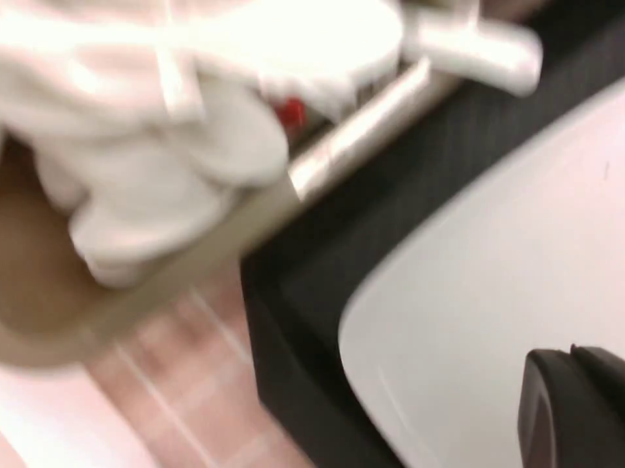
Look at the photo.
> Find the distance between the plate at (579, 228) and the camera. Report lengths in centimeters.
Approx. 27.6 centimeters.
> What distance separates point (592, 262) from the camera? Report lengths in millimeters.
Approx. 275 millimeters.
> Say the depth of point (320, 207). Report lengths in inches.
Approx. 11.3 inches.
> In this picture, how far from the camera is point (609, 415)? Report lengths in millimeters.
Approx. 92 millimeters.
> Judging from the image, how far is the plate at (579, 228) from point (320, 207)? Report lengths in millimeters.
Approx. 125 millimeters.
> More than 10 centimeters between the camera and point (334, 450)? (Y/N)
Y.
